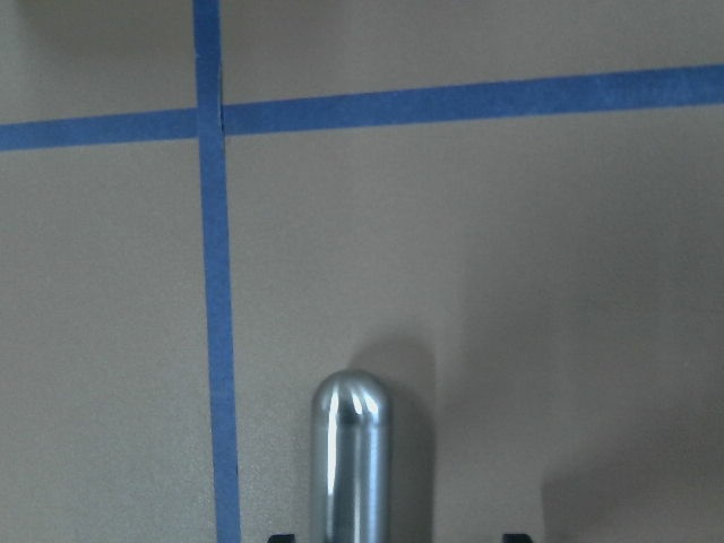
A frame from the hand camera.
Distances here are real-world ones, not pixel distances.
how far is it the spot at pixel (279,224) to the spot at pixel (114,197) 6.5 centimeters.
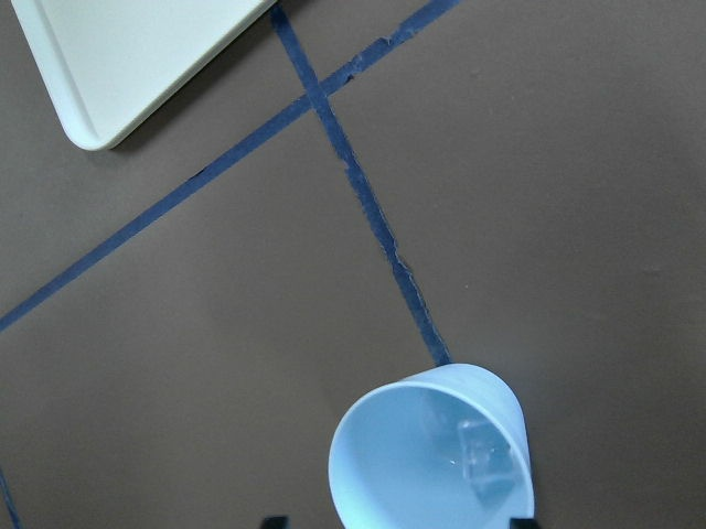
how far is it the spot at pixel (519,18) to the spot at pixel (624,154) 8.3 centimeters.
